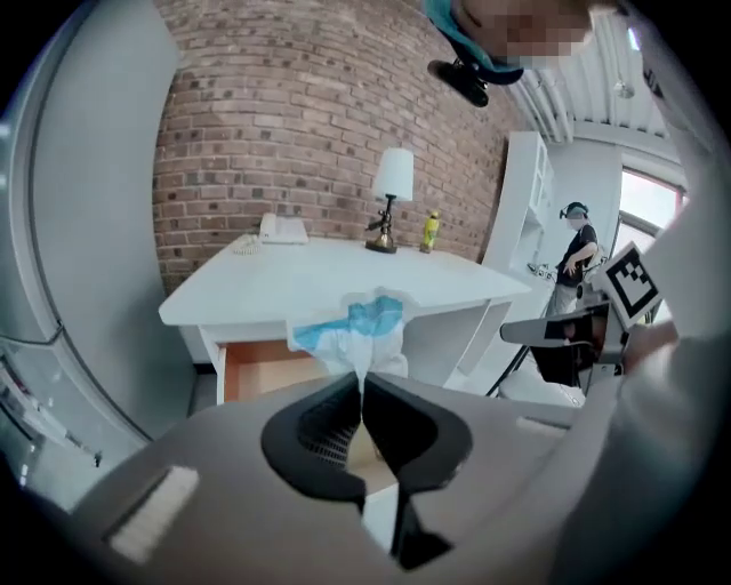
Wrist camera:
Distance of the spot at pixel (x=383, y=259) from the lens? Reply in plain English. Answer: The distance between the lens and the spot at pixel (x=383, y=259) is 53.1 cm.
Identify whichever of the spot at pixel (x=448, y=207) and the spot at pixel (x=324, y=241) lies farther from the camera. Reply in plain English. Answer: Out of the spot at pixel (x=448, y=207) and the spot at pixel (x=324, y=241), the one further from the camera is the spot at pixel (x=448, y=207).
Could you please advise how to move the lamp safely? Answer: Hold it upright by its sturdy base or stem rather than by the shade.
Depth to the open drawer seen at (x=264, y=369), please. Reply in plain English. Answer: The open drawer seen at (x=264, y=369) is at a depth of 35.7 cm.
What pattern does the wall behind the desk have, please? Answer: A brick pattern
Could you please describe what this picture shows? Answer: A gripper holds a crumpled, translucent white and blue item in front of a white desk with an open drawer, a lamp, a telephone and a yellow-green bottle on top, with people nearby.
